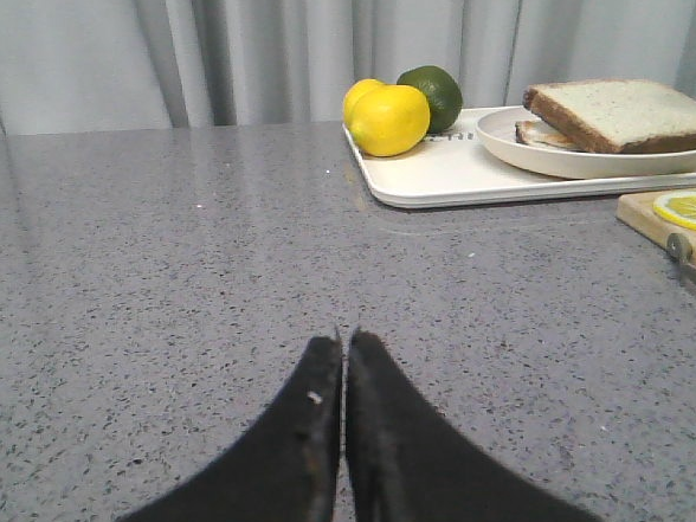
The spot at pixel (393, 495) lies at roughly 2.7 inches from the camera.
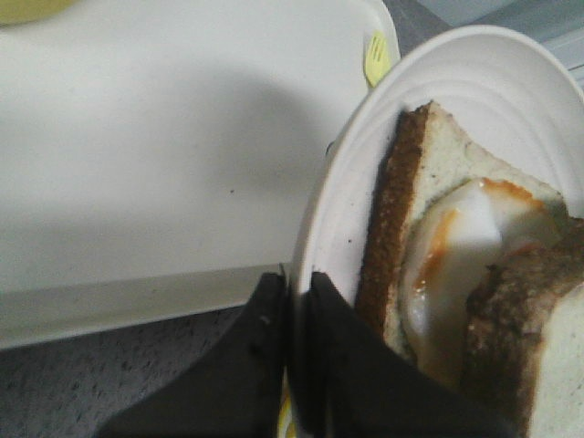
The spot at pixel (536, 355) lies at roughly 4.9 inches from the camera.
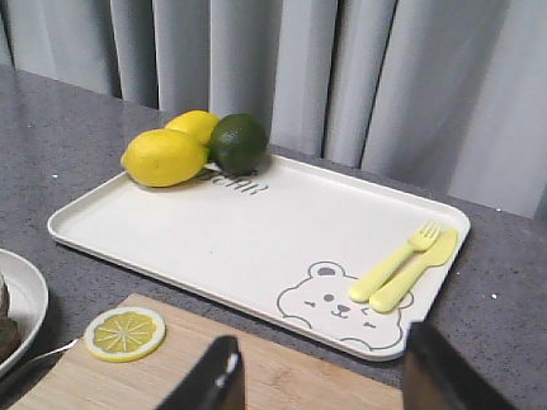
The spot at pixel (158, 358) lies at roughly 18.4 inches from the camera.
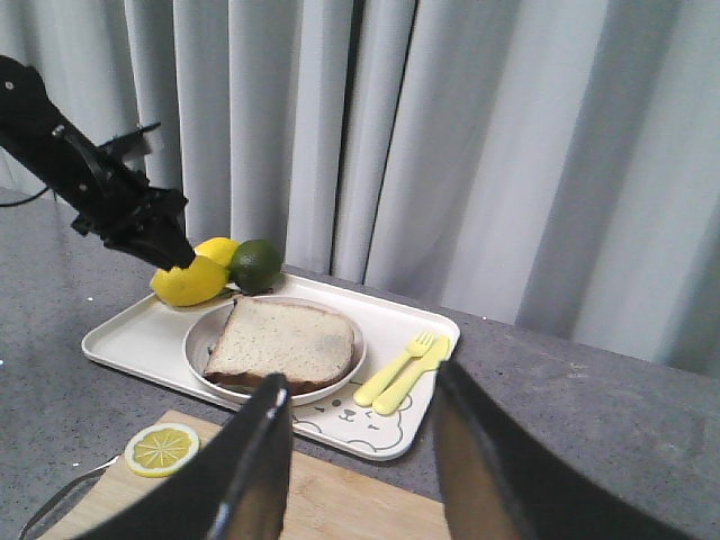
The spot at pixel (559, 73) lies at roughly 24.4 inches from the camera.
